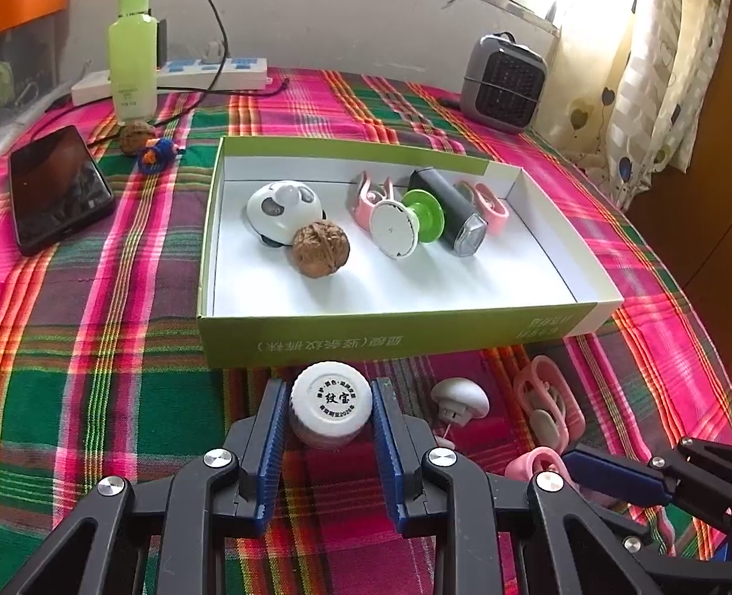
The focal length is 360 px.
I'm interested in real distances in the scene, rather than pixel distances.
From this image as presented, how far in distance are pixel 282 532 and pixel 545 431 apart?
0.12 m

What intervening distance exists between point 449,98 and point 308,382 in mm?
524

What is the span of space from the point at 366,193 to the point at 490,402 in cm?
14.0

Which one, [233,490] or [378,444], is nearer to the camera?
[233,490]

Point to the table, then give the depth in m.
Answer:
(37, 397), 0.103 m

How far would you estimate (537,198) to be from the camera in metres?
0.26

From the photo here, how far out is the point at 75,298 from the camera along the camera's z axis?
139 millimetres

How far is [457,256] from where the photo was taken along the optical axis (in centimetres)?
22.4

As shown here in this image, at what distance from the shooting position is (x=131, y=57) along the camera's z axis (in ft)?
0.70

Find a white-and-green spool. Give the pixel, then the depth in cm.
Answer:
(407, 221), 18.6 cm

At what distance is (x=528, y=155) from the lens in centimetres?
41.7

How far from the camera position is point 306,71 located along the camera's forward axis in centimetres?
44.5

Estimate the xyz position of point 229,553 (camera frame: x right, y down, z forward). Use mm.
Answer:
(-45, 90, 95)

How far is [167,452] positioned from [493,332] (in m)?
0.15

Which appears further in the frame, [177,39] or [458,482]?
[177,39]

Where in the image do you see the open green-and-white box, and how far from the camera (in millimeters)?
(386, 336), 144 millimeters

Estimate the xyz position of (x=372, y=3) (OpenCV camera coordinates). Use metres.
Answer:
(0.028, -0.496, 0.457)

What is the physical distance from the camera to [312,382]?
111 millimetres

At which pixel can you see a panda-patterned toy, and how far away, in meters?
(281,211), 0.185 meters

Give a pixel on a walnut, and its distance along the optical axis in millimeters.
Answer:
(320,249), 172 millimeters

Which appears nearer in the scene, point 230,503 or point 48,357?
point 230,503

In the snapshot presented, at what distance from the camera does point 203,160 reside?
0.23m

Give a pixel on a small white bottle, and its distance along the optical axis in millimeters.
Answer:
(331,404), 108 millimeters
